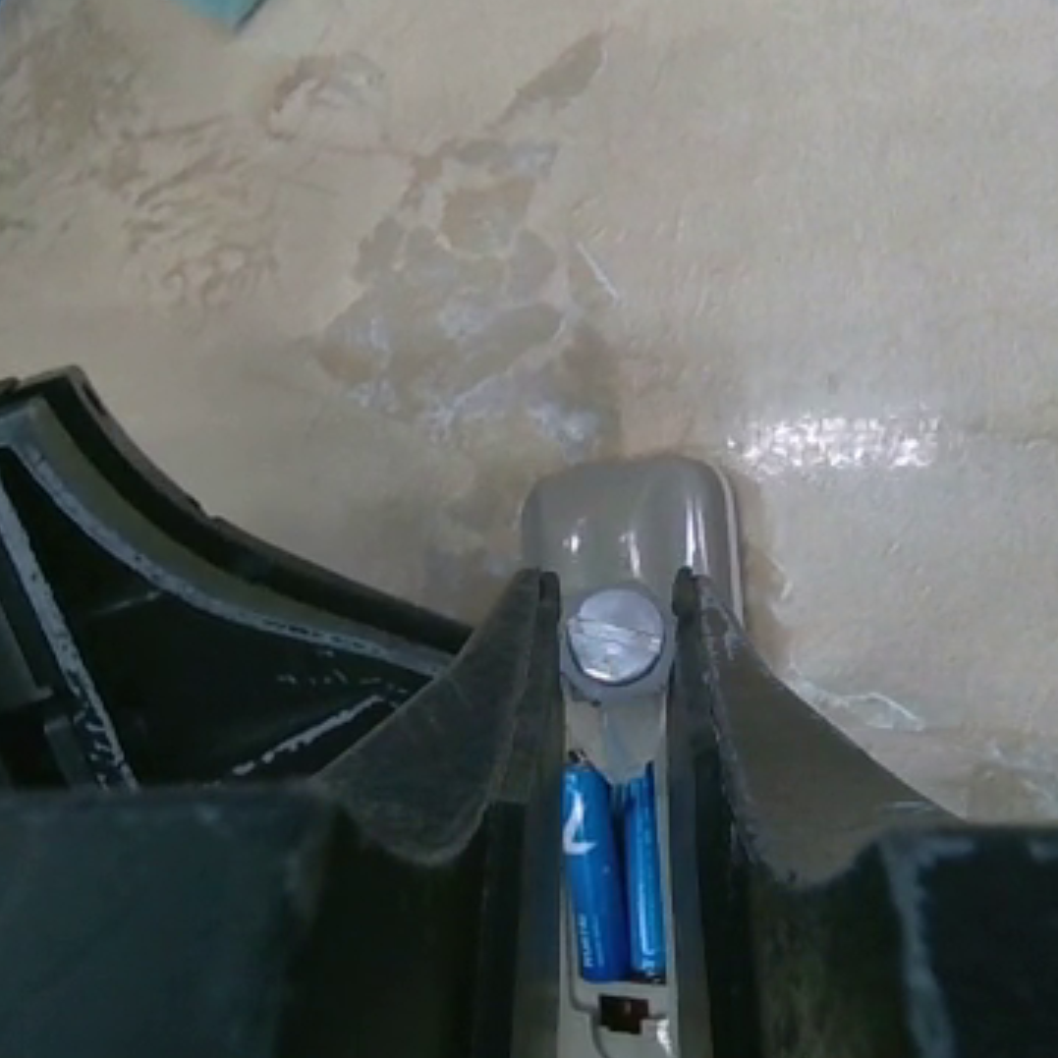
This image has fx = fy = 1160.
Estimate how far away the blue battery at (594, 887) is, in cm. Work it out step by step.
Physical size: about 4.2 cm
Endpoints: (579, 764), (607, 980)
Size in the image = sqrt((607 - 579)^2 + (980 - 764)^2) = 218 px
Distance = focal length * physical size / size in the image = 1160 * 4.2 / 218 = 22.3 cm
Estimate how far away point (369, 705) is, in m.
0.225
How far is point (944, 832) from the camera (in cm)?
3.4
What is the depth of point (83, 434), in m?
0.230
